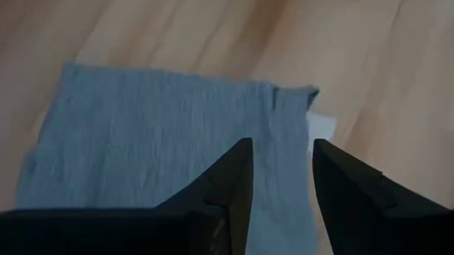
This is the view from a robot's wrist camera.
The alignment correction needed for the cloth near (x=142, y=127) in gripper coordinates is 3.9 inches left and 1.2 inches down.
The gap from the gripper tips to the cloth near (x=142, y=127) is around 5.5 inches.
